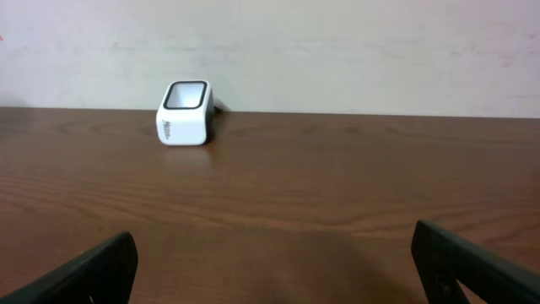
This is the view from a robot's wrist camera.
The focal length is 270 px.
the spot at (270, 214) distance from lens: 0.34 metres
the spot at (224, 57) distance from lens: 0.57 metres
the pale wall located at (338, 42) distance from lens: 0.53 metres
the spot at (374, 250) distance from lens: 0.29 metres
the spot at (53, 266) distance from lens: 0.28 metres
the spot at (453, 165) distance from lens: 0.42 metres
